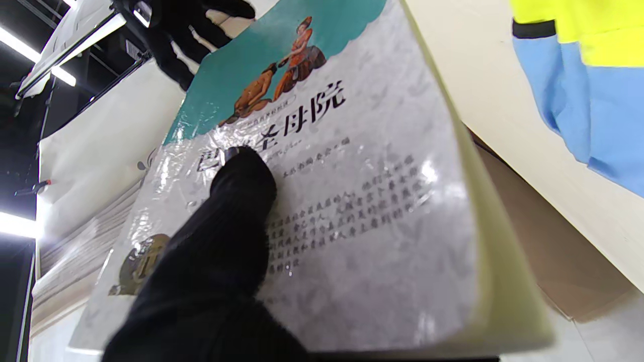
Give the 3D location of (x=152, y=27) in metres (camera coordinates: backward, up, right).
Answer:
(-0.263, 0.154, -0.150)

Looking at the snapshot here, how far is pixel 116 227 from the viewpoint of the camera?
0.691 metres

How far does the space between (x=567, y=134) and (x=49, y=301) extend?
958 millimetres

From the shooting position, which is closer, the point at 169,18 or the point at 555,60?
the point at 555,60

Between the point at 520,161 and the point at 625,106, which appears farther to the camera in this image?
the point at 520,161

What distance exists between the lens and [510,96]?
332 mm

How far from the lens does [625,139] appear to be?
0.569 feet

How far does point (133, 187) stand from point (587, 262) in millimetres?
930

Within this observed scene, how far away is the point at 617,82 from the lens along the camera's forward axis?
15.5 centimetres

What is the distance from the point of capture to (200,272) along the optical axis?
0.209ft

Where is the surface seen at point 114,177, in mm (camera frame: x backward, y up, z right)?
(-761, 25, -539)

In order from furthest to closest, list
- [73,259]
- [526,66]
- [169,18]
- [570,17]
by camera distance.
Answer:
1. [73,259]
2. [169,18]
3. [526,66]
4. [570,17]

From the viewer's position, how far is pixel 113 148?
804 mm

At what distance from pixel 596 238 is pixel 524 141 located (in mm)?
145

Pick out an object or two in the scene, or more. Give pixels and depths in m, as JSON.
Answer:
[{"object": "blue panel", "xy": [579, 110], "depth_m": 0.192}]

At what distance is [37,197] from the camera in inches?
31.11

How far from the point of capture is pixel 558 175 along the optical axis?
0.332m

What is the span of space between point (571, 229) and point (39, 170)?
1.287m
